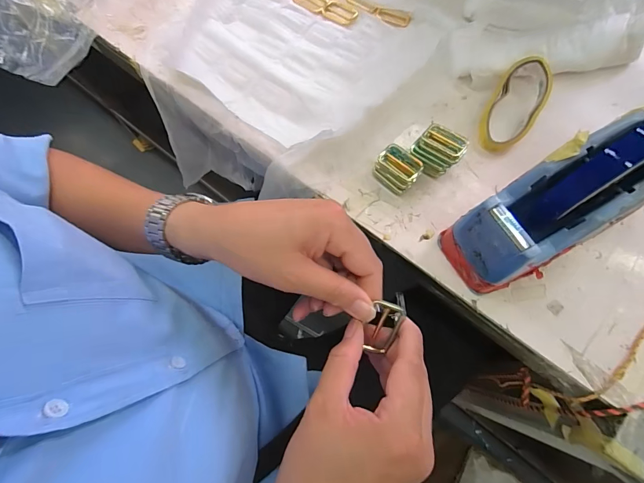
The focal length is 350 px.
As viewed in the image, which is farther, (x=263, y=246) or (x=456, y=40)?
(x=456, y=40)

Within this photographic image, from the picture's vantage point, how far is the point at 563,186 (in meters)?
0.294

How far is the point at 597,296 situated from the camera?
0.336 meters

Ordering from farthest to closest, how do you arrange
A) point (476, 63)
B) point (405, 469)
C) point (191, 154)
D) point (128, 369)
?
point (191, 154), point (476, 63), point (128, 369), point (405, 469)

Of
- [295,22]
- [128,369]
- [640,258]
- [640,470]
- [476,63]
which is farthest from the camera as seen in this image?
[295,22]

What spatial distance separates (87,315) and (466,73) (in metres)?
0.445

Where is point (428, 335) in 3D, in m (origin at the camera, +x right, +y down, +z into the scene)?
(0.145, 0.128, 0.479)

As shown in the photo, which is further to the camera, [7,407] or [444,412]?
[444,412]

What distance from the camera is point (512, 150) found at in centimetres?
38.9

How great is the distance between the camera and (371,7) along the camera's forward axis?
46.1 cm

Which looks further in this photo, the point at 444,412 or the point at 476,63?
the point at 444,412

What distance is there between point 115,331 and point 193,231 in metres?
0.086

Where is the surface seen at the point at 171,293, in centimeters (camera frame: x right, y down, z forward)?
(-12.9, 4.5, 30.1)

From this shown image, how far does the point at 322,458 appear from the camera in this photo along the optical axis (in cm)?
21.2

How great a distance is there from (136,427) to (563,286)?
376 mm

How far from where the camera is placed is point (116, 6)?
48.8 centimetres

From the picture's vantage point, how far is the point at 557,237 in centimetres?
30.0

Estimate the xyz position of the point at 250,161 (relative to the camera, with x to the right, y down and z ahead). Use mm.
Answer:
(-89, -100, 438)

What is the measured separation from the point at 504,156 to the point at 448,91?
0.101 metres

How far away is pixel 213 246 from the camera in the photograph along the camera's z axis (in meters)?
0.260

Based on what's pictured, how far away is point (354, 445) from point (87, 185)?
0.995 feet

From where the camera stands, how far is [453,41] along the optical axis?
1.354ft

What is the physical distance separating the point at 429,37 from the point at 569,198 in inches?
10.09
